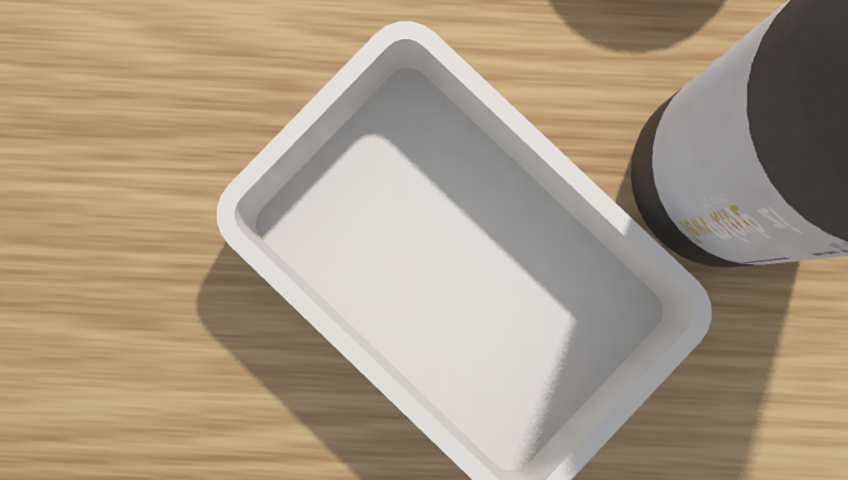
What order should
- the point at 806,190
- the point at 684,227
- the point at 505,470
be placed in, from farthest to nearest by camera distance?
the point at 505,470 > the point at 684,227 > the point at 806,190

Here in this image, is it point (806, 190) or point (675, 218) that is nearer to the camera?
point (806, 190)

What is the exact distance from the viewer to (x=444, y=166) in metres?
0.414

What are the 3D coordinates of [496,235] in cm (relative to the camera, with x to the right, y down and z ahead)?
(2.9, -0.2, 41.3)

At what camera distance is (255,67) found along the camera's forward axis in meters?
0.420

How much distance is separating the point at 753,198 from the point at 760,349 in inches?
5.75

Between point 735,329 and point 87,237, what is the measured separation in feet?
0.866

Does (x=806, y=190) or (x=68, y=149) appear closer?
(x=806, y=190)

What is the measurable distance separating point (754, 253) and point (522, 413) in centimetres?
11.8

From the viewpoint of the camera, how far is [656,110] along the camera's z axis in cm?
41.3

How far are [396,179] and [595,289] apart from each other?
91 mm

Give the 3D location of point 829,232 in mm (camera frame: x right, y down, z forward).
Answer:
(104, -2, 264)

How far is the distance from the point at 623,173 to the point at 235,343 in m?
0.171

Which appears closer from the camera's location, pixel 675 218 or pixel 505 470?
pixel 675 218

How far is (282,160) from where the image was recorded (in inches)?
14.77

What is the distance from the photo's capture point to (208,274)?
1.362 feet

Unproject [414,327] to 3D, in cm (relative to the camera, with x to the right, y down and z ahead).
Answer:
(-0.4, 3.5, 41.1)

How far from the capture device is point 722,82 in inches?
11.61

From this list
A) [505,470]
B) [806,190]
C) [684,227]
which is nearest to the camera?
[806,190]

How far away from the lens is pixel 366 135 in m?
0.415

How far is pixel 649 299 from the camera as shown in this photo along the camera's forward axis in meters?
0.411

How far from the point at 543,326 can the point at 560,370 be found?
1.9 cm

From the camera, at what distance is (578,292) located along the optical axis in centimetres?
41.2
